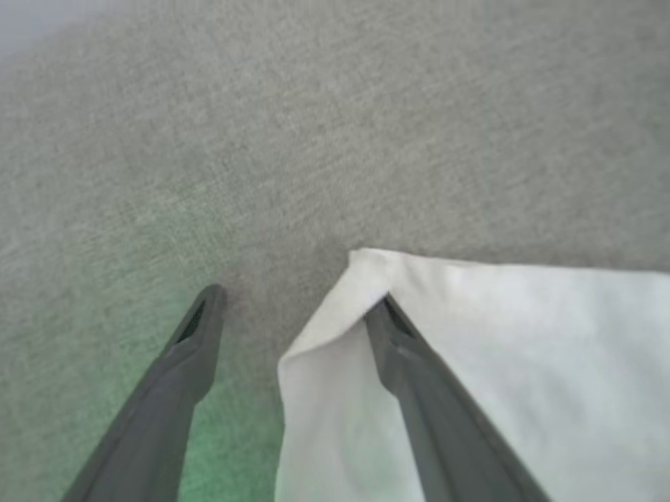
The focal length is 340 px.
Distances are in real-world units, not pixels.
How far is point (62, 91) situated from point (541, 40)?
0.163m

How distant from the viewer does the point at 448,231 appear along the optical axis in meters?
0.104

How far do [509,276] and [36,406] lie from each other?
14.8 cm

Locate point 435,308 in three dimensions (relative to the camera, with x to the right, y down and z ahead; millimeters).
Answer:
(28, 16, 99)

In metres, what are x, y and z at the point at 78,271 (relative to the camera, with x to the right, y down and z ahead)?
(-0.082, 0.007, 0.101)

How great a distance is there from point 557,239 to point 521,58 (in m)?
0.058

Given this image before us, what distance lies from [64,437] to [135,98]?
0.368 feet

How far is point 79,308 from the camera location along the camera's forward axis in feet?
0.328

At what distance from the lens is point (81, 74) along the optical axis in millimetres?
111

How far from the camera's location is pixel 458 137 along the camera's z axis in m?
0.107

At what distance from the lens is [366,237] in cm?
10.3

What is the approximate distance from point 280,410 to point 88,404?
0.195 feet

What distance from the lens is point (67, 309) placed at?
100 millimetres

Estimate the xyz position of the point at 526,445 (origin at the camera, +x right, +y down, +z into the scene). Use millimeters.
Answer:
(51, 52, 96)

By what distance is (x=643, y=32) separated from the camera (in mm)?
112

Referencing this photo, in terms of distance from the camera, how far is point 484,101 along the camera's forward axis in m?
0.109

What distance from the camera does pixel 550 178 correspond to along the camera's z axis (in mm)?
106

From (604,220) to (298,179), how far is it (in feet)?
0.296

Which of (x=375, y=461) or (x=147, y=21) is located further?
(x=147, y=21)
